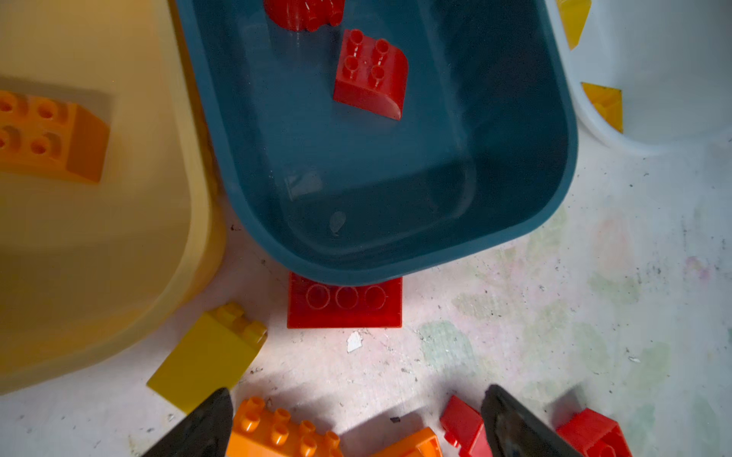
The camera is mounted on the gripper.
Across and up/down, how far is the long orange plastic brick located at <54, 137> from where the TCP is pointing? [m] Format: JSON Positive means right and down. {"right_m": -0.139, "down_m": -0.078}
Give me the fingertip distance to the yellow tub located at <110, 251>. [m] Format: JSON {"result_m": 0.148}
Along the gripper's pointing direction, how far is the fingertip plane from the long orange plastic brick located at <54, 137>? [m] Format: JSON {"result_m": 0.070}
